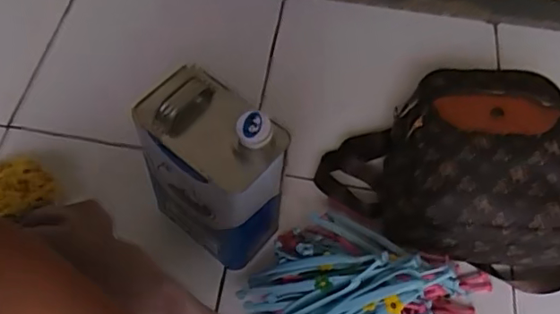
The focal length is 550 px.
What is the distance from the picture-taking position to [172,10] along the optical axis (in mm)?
1080

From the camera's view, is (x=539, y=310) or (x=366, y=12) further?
(x=366, y=12)

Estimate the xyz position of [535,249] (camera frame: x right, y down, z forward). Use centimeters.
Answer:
(31.6, 11.4, 70.8)

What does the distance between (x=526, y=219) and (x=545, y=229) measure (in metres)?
0.024

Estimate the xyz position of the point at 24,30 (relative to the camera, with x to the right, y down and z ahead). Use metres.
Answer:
(-0.545, -0.270, 1.131)

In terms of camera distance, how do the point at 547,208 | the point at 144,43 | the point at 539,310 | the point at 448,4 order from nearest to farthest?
the point at 547,208
the point at 539,310
the point at 448,4
the point at 144,43

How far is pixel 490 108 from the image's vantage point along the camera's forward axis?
74.4cm

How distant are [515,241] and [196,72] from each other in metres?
0.434

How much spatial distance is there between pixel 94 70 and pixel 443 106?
763mm

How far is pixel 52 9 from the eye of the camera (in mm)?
1096

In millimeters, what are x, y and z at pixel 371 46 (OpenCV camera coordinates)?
(174, -212, 1057)

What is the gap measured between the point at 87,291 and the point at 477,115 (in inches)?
23.16

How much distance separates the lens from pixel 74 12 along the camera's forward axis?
108.9 centimetres

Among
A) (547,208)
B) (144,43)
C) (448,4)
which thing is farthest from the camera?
(144,43)

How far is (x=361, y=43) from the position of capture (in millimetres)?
1059

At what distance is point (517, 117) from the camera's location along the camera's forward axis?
735mm

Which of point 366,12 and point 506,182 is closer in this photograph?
point 506,182

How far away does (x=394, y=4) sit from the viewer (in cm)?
101.5

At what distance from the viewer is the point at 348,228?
759mm

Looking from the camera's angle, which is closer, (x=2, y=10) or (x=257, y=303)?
(x=257, y=303)

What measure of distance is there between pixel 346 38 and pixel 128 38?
0.451 m

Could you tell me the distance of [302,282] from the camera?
0.694 metres

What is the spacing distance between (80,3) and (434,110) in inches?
28.90
